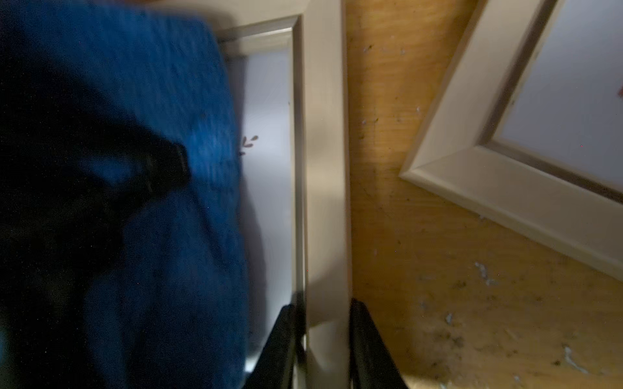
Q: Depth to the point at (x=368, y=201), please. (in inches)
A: 4.0
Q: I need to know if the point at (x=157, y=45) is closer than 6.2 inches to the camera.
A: yep
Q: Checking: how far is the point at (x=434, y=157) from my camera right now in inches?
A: 3.0
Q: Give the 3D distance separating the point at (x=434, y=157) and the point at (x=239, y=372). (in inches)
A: 4.5
